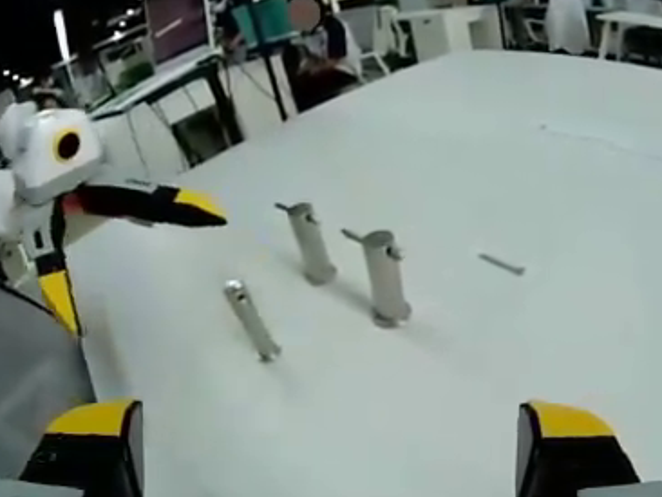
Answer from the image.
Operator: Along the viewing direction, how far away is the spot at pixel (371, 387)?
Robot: 0.216 metres
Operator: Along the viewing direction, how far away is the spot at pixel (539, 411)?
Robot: 0.131 metres
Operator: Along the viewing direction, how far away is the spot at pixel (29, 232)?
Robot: 0.220 metres
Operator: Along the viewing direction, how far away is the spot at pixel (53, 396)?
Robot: 0.238 metres
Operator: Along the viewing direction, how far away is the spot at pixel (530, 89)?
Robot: 0.597 metres
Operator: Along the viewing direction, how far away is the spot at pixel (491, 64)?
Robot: 0.825 metres
